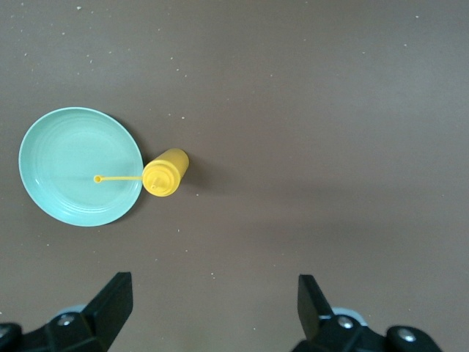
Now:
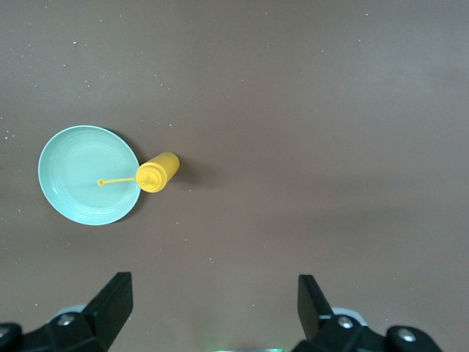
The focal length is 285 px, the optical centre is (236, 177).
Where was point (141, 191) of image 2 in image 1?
[143, 191]
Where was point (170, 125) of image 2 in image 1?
[182, 118]
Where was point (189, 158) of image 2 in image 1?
[200, 158]
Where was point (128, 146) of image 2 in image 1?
[131, 137]
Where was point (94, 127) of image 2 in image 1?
[93, 111]
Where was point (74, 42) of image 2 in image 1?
[78, 7]
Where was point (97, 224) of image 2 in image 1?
[85, 224]
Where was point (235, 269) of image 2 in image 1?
[239, 287]
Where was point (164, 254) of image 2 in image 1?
[160, 265]
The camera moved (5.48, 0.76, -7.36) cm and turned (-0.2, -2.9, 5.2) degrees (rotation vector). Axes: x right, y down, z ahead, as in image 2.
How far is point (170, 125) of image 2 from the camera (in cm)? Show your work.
Match in image 1: (182, 118)
Lens distortion: small
Without the rotation = (182, 118) rotated by (0.2, 2.9, -5.2) degrees = (192, 122)
Shift in x = 192 - 170 = 22 px
Pixels from centre = 192 - 236 = -44 px
Depth = (focal length · move right - pixels from centre · move ahead) / shift = (285 · 5.48 - (-44) · (-7.36)) / 22 = (1561.8 - 323.84) / 22 = 1237.96 / 22 = 56.3 cm
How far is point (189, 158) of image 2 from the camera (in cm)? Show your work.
Match in image 1: (200, 158)
Lens distortion: small
Without the rotation = (200, 158) rotated by (0.2, 2.9, -5.2) degrees = (213, 160)
Shift in x = 213 - 189 = 24 px
Pixels from centre = 213 - 236 = -23 px
Depth = (focal length · move right - pixels from centre · move ahead) / shift = (285 · 5.48 - (-23) · (-7.36)) / 24 = (1561.8 - 169.28) / 24 = 1392.52 / 24 = 58.0 cm
